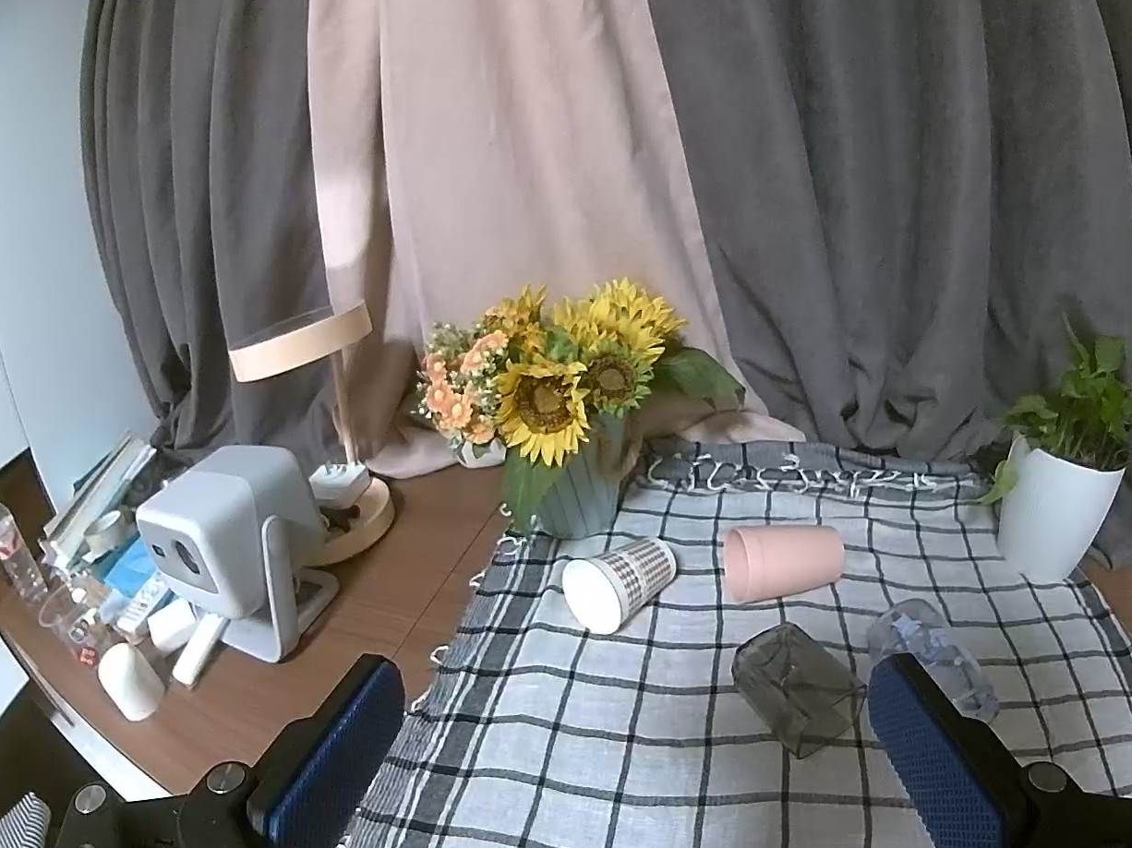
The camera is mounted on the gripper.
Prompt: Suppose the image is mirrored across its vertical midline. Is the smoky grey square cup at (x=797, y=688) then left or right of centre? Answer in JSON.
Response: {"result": "left"}

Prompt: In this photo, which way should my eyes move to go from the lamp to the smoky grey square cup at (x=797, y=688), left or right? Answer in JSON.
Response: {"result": "right"}

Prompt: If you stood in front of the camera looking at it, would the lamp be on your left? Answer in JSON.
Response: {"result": "no"}

